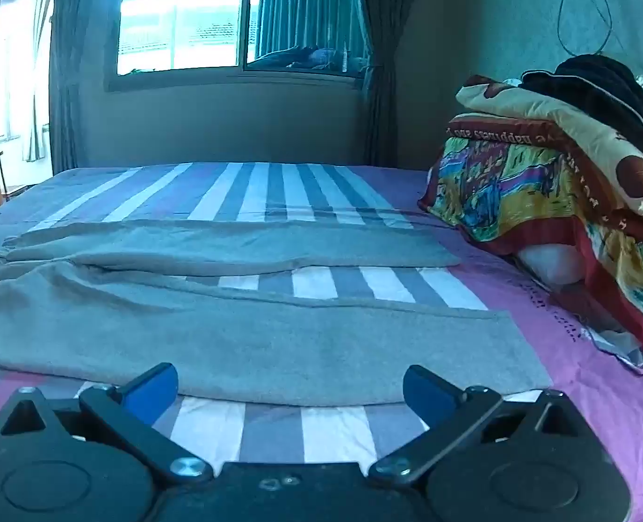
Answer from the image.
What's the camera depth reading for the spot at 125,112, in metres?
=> 1.71
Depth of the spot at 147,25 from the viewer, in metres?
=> 1.70
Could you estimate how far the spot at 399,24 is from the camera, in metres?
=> 1.71
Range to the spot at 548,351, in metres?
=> 0.38
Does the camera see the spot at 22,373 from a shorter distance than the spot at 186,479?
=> No.
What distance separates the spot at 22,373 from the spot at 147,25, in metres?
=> 2.37
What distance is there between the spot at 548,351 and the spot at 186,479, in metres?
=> 0.48
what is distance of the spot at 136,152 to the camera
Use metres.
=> 1.80
